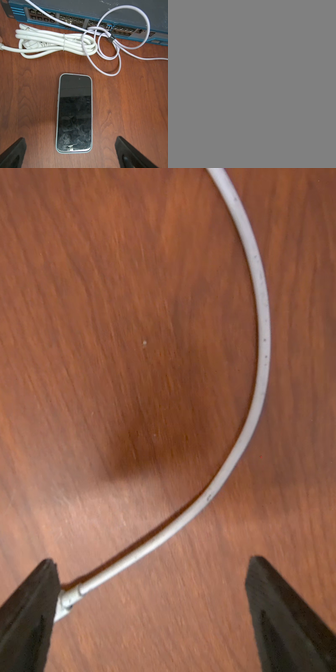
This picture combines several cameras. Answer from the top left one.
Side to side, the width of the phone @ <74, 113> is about 7 centimeters.
